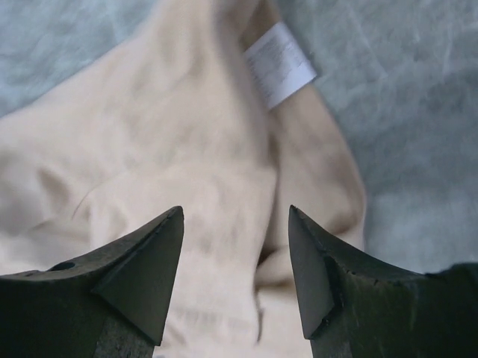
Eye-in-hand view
In terms of the image's left and right, which way does the small white label go to reach the tan cloth at (165, 126)?
=> Left
As the frame is displayed, does the small white label sit down or up from the tan cloth at (165, 126)?
=> Up
If the gripper moves 4.2 centimetres forward, will its fingertips undershoot the tan cloth at (165, 126)? Return a boolean.
=> True
